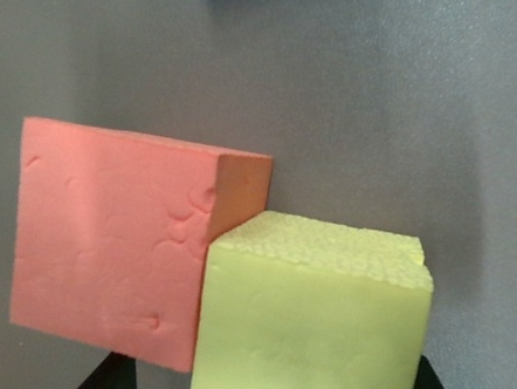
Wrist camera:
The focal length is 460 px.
Were this image turned on its side counterclockwise, would the orange-red block seen at (126,254) be shown below or above the yellow block seen at (307,360)? below
If the orange-red block seen at (126,254) is going to bump into the yellow block seen at (307,360) by moving sideways, it has to move which way in the picture, left or right? right
